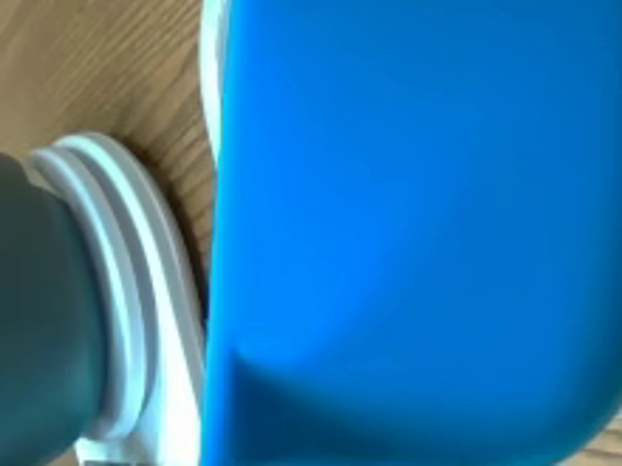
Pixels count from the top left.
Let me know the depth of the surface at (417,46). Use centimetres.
9.1 centimetres.
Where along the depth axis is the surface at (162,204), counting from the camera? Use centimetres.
38.4 centimetres.
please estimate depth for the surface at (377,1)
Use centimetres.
9.1 centimetres.
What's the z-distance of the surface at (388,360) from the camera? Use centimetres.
9.0 centimetres.
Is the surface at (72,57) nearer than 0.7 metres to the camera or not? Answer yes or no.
Yes.
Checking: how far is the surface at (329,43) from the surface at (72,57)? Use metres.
0.396 metres.
